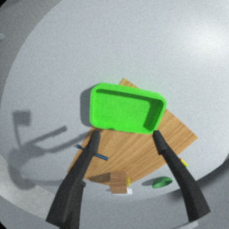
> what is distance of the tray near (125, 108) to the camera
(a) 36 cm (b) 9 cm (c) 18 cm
(c) 18 cm
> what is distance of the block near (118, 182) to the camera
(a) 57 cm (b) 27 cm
(b) 27 cm
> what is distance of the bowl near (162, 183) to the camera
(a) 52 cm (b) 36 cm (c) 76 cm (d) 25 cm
(b) 36 cm
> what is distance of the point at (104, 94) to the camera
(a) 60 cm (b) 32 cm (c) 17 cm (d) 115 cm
(c) 17 cm
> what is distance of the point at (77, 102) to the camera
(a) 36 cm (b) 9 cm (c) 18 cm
(c) 18 cm
